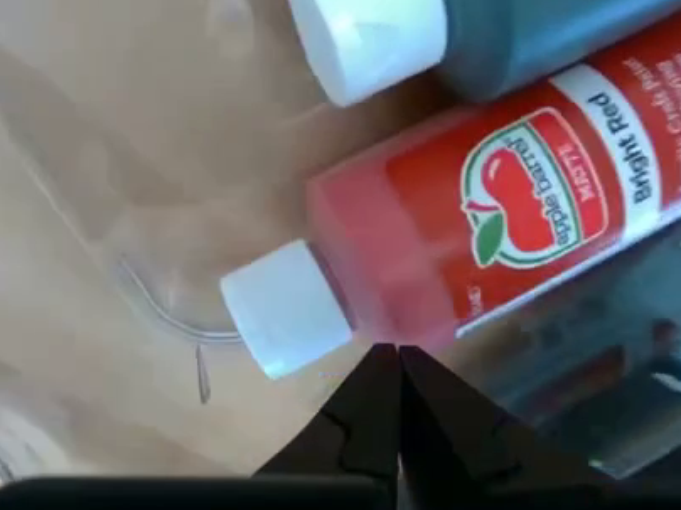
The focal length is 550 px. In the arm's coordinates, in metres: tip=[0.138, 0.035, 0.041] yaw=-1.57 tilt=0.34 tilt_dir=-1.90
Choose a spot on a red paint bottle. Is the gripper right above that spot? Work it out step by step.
Red paint bottle: at (567, 180)
Going straight down, the gripper lands at: (368, 322)
Error right in the image ≈ 0.039 m
Error up in the image ≈ 0.032 m
Image right, in the arm's axes = (cos(yaw), sin(yaw)) = (cos(-1.57), sin(-1.57)) = (0.001, -1.000)
Image up, in the arm's axes = (-sin(yaw), cos(yaw)) = (1.000, 0.001)
Move = error right · image right + error up · image up = 0.039 · (0.001, -1.000) + 0.032 · (1.000, 0.001) = (0.032, -0.039) m
New position = tip + move = (0.138, 0.035) + (0.032, -0.039) = (0.170, -0.004) m
Distance to move = √(0.032² + (-0.039)²) = 0.050 m
Lined up (within 0.02 m)? 0.050 ≥ 0.02, so no
